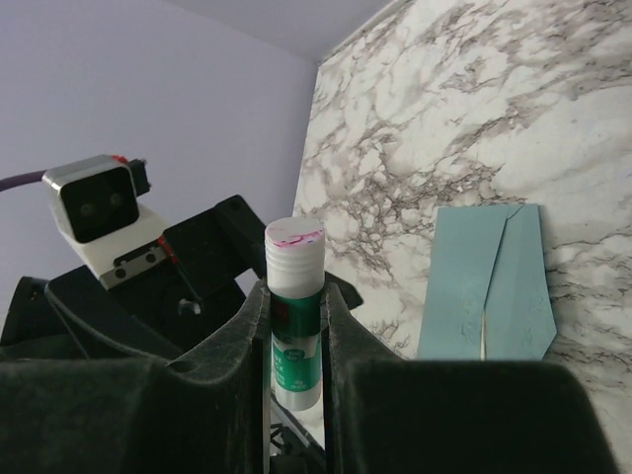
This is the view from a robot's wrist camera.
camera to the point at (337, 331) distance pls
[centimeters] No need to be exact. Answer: around 9cm
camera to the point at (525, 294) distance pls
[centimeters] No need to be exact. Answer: around 35cm
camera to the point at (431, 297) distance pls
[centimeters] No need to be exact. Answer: around 45cm
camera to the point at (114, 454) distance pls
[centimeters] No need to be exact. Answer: around 3cm
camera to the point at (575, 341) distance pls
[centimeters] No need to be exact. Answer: around 31cm
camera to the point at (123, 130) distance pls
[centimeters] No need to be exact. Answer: around 73cm
